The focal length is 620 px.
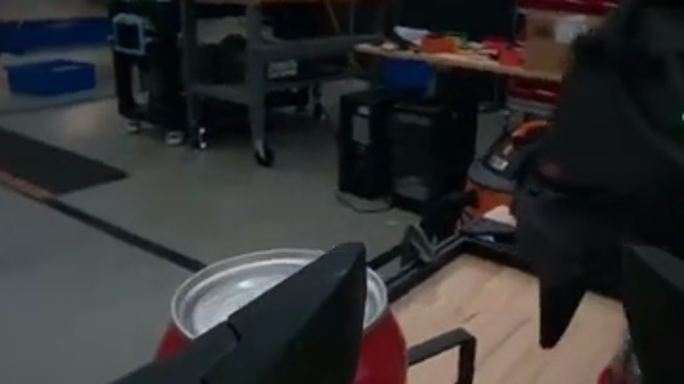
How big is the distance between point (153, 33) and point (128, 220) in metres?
1.401

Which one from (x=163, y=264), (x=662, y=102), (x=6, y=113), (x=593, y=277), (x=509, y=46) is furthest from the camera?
(x=6, y=113)

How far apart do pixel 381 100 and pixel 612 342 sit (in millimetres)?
2684

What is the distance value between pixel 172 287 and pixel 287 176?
1.272m

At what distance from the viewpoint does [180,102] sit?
13.284 feet

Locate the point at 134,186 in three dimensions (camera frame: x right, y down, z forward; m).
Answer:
(-1.055, -0.035, 3.427)

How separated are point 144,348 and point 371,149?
1.500 metres

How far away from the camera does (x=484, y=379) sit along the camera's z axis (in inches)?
21.90

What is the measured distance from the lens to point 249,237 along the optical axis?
2823 millimetres

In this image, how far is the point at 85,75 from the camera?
197.35 inches

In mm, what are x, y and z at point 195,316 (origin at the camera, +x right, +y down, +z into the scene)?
(-36, 31, 164)

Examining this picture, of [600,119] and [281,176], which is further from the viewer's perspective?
[281,176]

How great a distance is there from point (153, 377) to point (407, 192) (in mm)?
3067

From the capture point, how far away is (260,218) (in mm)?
3030

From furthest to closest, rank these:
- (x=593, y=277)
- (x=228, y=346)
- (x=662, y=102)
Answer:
(x=593, y=277), (x=662, y=102), (x=228, y=346)

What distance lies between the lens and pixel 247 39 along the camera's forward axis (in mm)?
3674

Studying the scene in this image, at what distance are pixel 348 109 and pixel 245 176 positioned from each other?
742mm

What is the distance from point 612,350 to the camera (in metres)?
0.589

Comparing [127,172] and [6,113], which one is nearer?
[127,172]

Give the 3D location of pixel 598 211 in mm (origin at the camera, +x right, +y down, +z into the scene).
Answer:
(123, 9, 282)

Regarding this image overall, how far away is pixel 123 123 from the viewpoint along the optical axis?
4.587 meters

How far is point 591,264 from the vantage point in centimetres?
28.6
